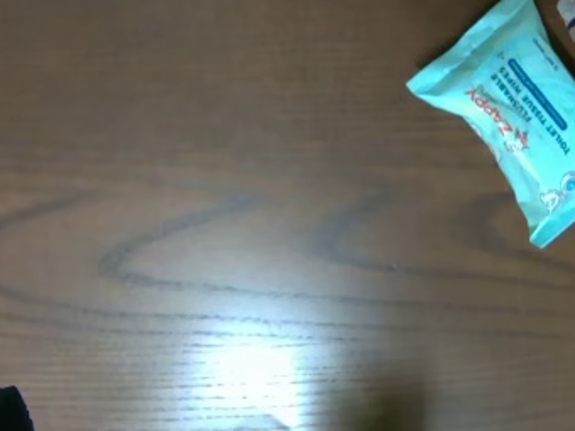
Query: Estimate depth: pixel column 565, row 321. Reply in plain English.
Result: 33.4 cm from the camera.
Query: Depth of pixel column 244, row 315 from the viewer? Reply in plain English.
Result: About 36.4 cm from the camera.
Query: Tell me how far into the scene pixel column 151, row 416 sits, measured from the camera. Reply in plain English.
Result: Estimated at 38.3 cm.
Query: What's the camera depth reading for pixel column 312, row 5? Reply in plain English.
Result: The depth is 33.2 cm.
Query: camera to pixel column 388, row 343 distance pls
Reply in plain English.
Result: It's 35.3 cm away.
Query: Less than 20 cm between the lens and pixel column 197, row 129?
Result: No
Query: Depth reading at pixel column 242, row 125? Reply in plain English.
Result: It's roughly 34.8 cm from the lens.
